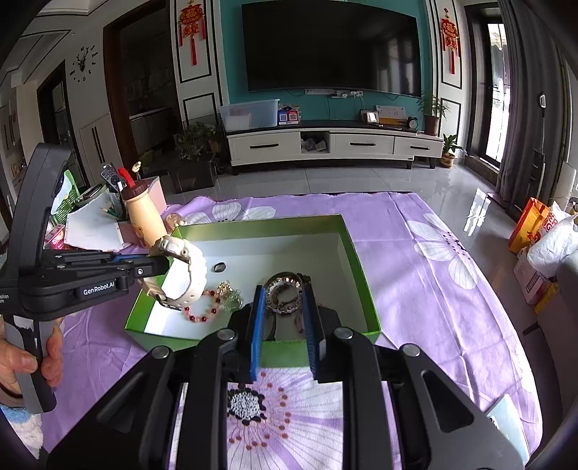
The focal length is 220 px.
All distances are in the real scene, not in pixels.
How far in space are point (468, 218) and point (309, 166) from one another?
55.16 inches

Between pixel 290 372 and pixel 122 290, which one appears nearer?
pixel 122 290

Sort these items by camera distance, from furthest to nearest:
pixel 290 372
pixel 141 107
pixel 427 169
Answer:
1. pixel 141 107
2. pixel 427 169
3. pixel 290 372

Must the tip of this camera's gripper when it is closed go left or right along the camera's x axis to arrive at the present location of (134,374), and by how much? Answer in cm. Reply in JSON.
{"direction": "left", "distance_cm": 5.0}

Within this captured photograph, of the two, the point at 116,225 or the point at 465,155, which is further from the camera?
the point at 465,155

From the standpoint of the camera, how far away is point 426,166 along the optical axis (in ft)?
6.258

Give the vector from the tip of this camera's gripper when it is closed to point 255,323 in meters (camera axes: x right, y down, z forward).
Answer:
(-0.013, -0.001, -0.045)

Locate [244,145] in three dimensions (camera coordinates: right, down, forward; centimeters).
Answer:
(-33.9, -74.2, 171.4)

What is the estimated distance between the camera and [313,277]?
13.13 inches

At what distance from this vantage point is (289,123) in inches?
67.13

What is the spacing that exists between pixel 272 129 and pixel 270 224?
60.82 inches

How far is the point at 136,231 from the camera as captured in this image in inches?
15.77

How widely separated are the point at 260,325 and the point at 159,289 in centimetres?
14.0

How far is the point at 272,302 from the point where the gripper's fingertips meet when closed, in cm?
17.8

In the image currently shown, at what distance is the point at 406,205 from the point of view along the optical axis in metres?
0.489

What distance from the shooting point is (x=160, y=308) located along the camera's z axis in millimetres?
274

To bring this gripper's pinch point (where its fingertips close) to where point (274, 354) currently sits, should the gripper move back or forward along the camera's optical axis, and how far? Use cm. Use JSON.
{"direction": "forward", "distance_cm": 6.5}

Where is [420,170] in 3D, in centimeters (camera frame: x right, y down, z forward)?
(133.2, -63.5, 183.5)

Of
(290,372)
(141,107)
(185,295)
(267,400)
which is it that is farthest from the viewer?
(141,107)

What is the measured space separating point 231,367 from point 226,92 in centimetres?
216.3

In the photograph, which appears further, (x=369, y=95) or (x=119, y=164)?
(x=119, y=164)

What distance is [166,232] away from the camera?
1.511 ft

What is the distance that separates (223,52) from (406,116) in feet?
6.069

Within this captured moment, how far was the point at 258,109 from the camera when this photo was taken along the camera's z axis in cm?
154.9

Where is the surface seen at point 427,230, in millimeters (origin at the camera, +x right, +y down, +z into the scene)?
(302, -10, 403)

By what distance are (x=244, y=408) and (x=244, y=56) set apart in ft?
7.286

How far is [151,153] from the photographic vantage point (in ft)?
8.846
